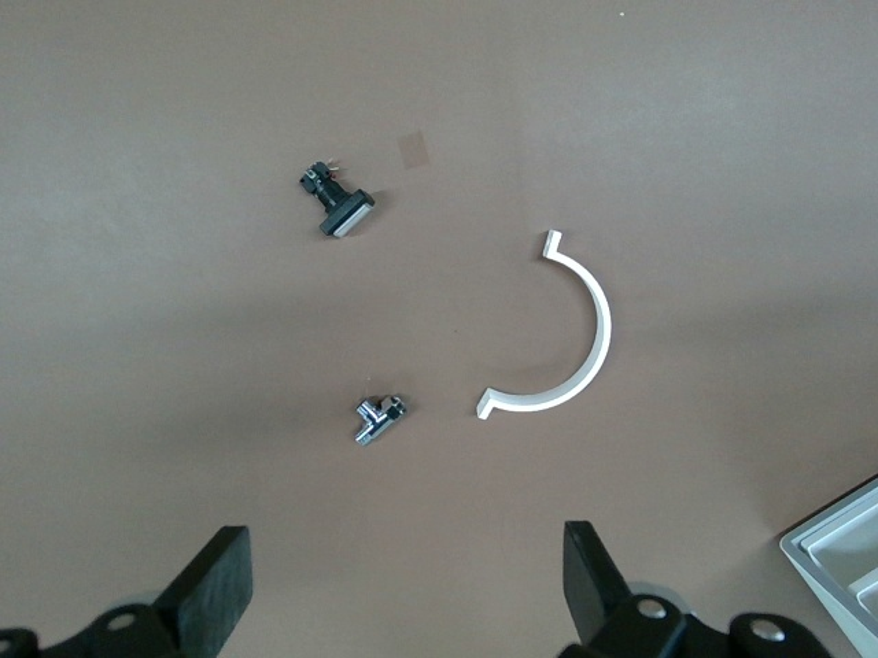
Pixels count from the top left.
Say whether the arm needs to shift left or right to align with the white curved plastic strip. right
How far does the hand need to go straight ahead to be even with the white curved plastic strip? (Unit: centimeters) 36.0 centimetres
